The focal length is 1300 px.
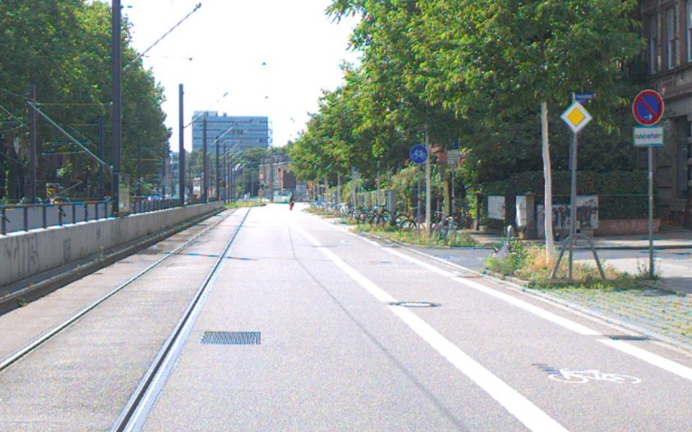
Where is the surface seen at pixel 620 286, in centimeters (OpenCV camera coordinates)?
(455, 112, 2185)

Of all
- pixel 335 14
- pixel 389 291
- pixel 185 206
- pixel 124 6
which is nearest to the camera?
pixel 389 291

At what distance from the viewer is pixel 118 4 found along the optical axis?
123 ft

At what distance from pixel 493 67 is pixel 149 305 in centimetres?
992

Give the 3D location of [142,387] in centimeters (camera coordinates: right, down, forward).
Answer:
(-166, 133, 1050)

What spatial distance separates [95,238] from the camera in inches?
1222

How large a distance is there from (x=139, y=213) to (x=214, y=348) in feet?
104

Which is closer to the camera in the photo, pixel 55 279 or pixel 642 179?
pixel 55 279

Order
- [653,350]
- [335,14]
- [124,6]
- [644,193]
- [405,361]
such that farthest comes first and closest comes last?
[335,14]
[644,193]
[124,6]
[653,350]
[405,361]

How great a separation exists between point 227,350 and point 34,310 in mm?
5246

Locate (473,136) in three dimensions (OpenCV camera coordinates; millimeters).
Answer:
(4225, -2540, 43243)

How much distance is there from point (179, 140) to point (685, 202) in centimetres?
3180

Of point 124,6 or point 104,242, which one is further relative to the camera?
point 124,6

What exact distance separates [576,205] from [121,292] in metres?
20.0

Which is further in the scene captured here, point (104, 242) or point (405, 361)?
point (104, 242)

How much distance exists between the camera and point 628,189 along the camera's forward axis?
141 ft

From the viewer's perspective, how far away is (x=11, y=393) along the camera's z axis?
10056 mm

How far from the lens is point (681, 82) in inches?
1793

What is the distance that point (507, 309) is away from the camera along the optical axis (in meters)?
18.2

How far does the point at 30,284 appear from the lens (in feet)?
66.8

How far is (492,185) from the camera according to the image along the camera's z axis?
50.4m

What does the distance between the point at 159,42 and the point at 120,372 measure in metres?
27.1

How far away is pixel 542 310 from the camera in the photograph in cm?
1806
